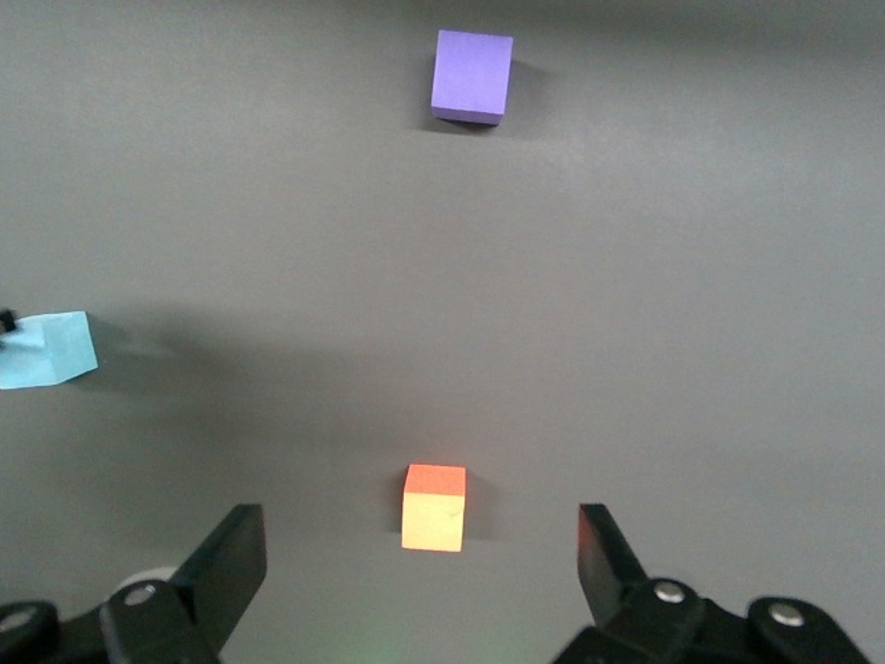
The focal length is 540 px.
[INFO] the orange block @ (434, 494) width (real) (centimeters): 6.0
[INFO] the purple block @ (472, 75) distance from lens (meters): 0.444
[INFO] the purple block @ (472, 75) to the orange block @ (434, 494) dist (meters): 0.384
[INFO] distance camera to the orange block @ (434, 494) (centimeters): 52.6
